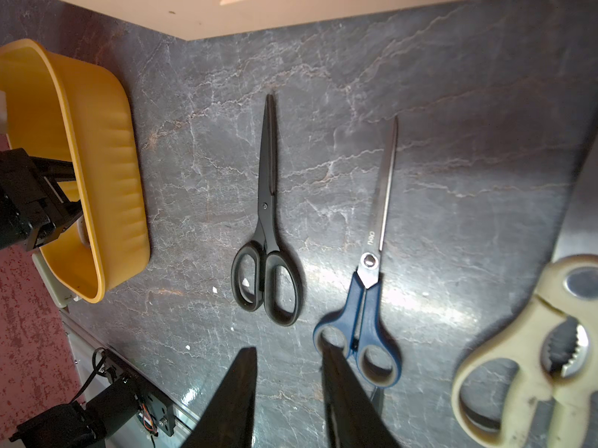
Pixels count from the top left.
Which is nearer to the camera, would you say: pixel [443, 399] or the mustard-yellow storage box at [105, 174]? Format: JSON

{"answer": "pixel [443, 399]"}

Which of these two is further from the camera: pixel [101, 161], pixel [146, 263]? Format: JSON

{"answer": "pixel [146, 263]"}

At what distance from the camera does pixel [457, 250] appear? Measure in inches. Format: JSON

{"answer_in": 6.0}

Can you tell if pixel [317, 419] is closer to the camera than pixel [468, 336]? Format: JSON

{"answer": false}

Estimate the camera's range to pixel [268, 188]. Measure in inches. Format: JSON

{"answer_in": 7.6}

